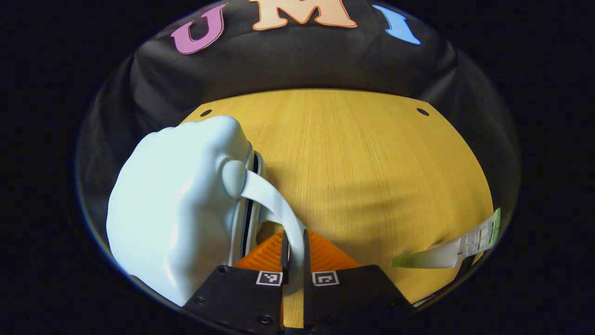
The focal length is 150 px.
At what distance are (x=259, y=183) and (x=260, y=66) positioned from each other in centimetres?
51.4

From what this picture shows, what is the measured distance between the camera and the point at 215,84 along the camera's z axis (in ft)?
1.48

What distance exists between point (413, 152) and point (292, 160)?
274 mm

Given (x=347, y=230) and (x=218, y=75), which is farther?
(x=218, y=75)

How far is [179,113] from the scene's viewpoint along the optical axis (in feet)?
1.81

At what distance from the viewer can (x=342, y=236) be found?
18.1 centimetres

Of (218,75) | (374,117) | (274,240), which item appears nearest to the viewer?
(274,240)

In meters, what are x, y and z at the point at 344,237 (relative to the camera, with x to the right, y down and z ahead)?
(0.065, 0.106, 0.180)

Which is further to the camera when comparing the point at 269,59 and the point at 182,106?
the point at 182,106

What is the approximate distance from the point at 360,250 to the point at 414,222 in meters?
0.11

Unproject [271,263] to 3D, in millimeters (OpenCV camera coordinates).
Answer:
(-18, 73, 83)

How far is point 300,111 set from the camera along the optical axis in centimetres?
38.4

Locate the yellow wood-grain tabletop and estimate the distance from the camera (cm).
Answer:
(362, 163), 25.6 cm

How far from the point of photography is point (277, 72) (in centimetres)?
42.2

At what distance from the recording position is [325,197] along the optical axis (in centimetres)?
22.5

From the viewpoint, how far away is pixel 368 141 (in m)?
0.29

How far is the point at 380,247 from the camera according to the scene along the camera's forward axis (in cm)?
16.0

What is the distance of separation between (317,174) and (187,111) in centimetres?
76.7
